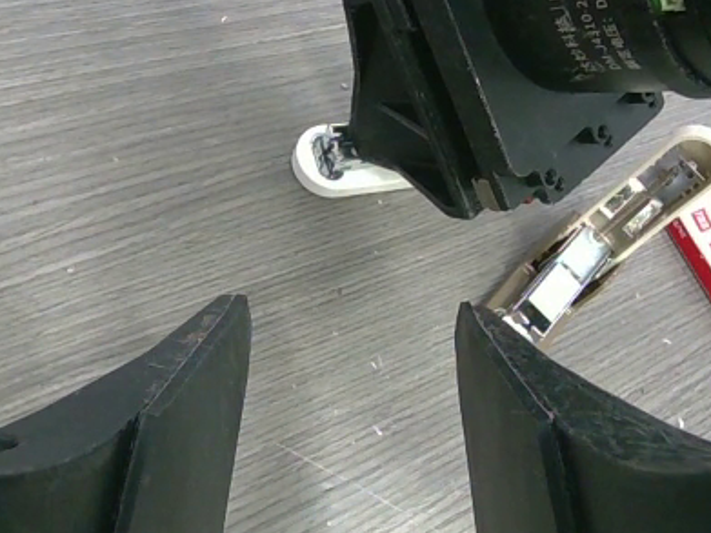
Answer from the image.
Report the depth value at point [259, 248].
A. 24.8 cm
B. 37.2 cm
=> A. 24.8 cm
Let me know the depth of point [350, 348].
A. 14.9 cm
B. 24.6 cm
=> B. 24.6 cm
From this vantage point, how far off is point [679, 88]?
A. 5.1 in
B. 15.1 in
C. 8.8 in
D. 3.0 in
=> A. 5.1 in
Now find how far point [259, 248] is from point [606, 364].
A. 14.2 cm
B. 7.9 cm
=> A. 14.2 cm
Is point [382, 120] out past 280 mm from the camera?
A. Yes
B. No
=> B. No
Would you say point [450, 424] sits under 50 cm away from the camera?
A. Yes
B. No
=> A. Yes
